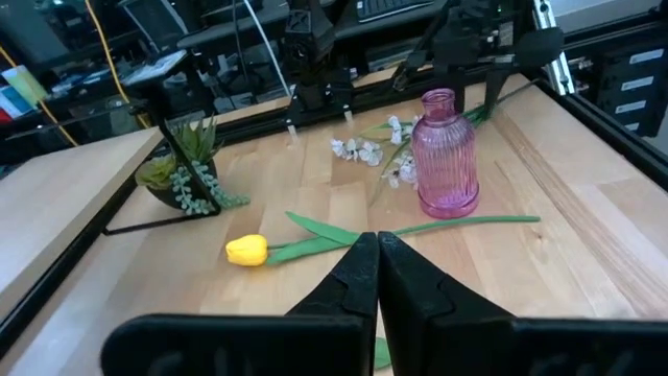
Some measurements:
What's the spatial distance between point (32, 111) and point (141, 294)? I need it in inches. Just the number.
84.0

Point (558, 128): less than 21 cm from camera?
No

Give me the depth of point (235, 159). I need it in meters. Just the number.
0.612

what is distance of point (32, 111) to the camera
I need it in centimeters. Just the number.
185.6

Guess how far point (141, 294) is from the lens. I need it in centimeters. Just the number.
40.2

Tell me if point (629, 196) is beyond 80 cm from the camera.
No

